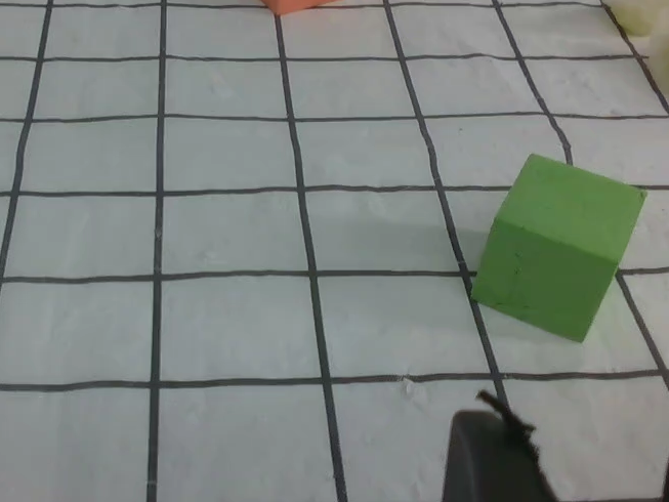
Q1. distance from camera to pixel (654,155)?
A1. 0.35 metres.

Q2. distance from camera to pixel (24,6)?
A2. 0.38 metres.

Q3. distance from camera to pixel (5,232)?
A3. 0.28 metres.

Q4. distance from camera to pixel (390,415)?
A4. 0.25 metres.

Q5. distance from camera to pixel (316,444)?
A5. 0.24 metres.

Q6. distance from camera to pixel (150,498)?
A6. 0.22 metres.

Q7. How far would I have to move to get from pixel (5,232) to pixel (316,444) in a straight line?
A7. About 0.12 metres.

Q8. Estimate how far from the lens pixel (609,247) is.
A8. 0.26 metres from the camera.

